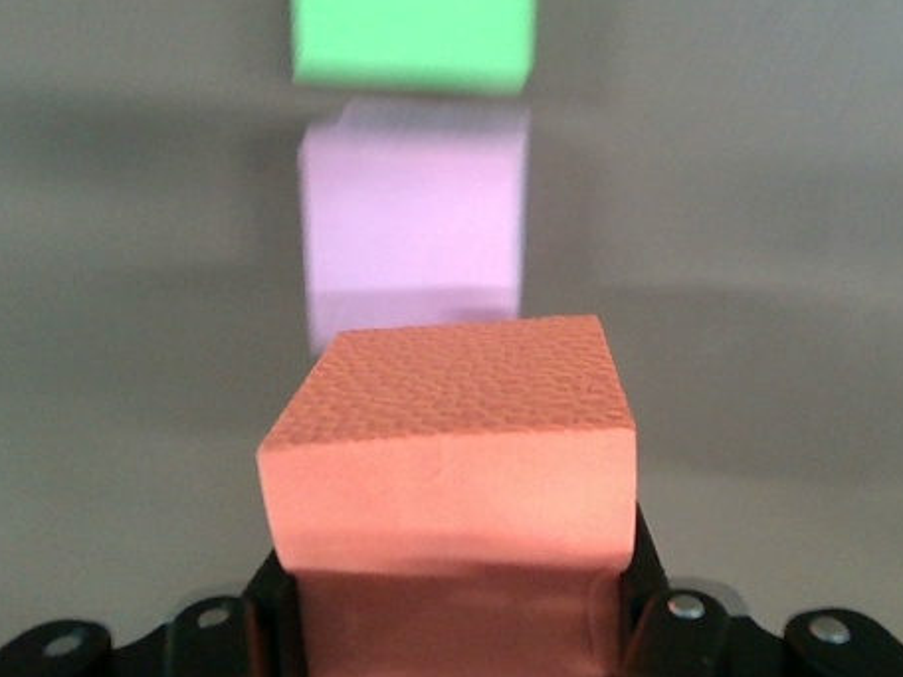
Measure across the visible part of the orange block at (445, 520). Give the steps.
Real span ≈ 5.7 cm
Edges: (270, 520), (632, 520)
Span in pixels = 632 − 270 = 362 px
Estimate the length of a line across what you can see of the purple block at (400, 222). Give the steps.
Real span ≈ 6.2 cm
Edges: (302, 227), (522, 216)
Span in pixels = √((522 − 302)² + (227 − 216)²) = 220 px
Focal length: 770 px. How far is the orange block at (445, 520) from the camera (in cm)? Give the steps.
Depth = focal length × real span ÷ span in pixels = 770 × 5.7 ÷ 362 = 12.1 cm
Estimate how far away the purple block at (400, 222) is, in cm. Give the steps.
Depth = focal length × real span ÷ span in pixels = 770 × 6.2 ÷ 220 = 21.7 cm
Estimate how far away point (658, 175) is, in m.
0.264
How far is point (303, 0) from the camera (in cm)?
20.2
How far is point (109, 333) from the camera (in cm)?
29.1
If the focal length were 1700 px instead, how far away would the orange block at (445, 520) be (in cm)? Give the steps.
Depth = focal length × real span ÷ span in pixels = 1700 × 5.7 ÷ 362 = 26.8 cm
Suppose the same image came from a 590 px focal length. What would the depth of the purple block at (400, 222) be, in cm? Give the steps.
Depth = focal length × real span ÷ span in pixels = 590 × 6.2 ÷ 220 = 16.6 cm
